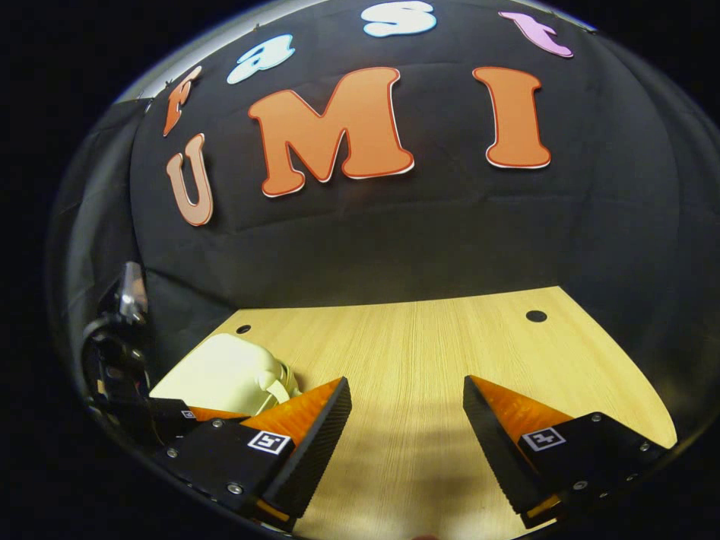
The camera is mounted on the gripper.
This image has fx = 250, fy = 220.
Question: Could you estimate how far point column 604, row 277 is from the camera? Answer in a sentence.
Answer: The z-distance from the camera to point column 604, row 277 is 43.5 cm.

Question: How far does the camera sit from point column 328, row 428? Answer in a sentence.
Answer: The camera's distance to point column 328, row 428 comes out to 9.7 cm.

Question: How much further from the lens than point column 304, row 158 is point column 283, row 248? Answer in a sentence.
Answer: Relative to the camera, point column 283, row 248 is deeper than point column 304, row 158 by 13.2 cm.

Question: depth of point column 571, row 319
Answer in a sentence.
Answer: From the look of it, point column 571, row 319 is 38.4 cm from the camera.

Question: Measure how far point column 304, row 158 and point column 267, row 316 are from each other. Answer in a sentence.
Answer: Measured point to point, point column 304, row 158 and point column 267, row 316 are 51.2 cm apart.

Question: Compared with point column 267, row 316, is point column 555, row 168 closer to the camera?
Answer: Yes.

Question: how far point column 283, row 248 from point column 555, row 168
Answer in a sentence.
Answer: Measured in 3D, the distance from point column 283, row 248 to point column 555, row 168 is 67.7 cm.

